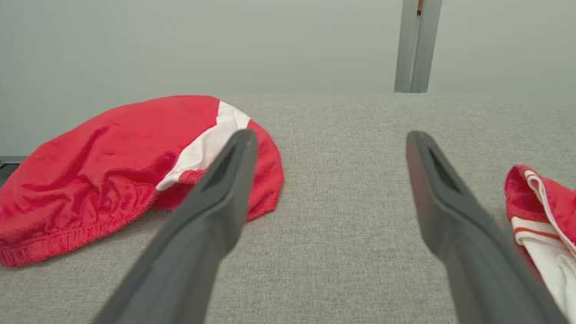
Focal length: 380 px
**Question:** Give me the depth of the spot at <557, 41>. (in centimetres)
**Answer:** about 73.3 centimetres

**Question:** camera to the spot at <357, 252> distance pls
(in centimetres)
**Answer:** about 26.8 centimetres

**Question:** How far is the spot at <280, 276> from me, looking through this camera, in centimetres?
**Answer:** about 25.8 centimetres

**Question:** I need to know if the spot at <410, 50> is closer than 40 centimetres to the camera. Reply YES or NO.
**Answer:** NO

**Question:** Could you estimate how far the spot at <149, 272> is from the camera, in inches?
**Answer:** about 2.7 inches

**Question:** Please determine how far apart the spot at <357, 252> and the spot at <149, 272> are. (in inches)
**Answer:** about 8.5 inches

